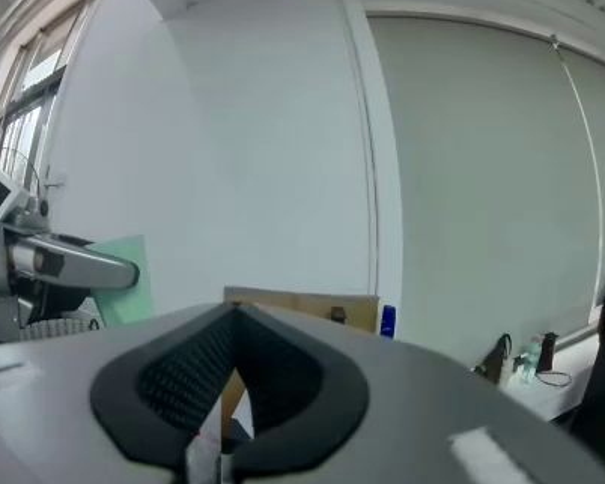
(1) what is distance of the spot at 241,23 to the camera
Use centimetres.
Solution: 87.3 cm.
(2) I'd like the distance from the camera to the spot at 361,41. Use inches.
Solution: 33.2 in.
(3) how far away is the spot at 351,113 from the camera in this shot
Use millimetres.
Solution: 902 mm.
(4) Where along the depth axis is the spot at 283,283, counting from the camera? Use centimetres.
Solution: 93.7 cm.
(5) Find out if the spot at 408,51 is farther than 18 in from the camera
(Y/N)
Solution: Y.
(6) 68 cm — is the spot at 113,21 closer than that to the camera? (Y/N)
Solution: N.
